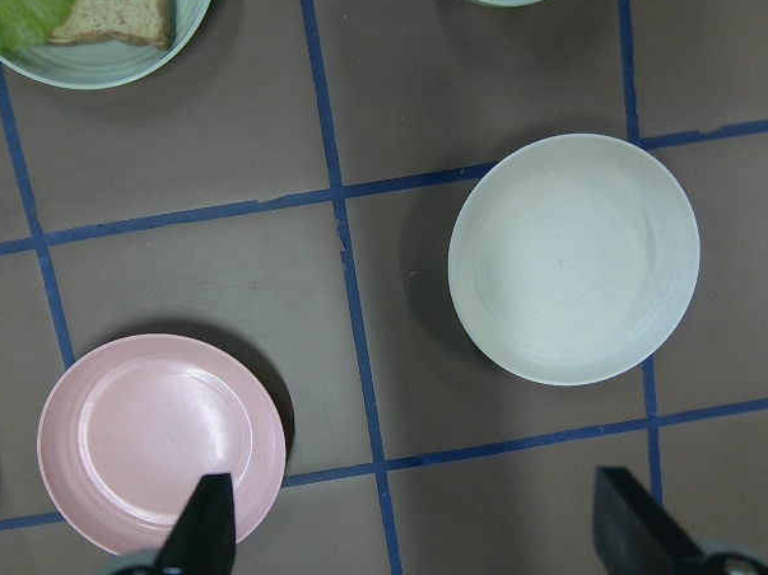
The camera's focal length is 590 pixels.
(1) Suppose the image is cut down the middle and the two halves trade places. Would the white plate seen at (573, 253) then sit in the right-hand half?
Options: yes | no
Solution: no
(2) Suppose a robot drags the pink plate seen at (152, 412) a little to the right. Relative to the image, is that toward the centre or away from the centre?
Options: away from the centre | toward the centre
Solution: toward the centre
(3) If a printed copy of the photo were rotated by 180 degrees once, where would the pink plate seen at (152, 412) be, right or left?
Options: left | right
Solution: right
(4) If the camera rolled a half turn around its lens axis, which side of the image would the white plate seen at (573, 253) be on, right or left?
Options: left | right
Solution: left
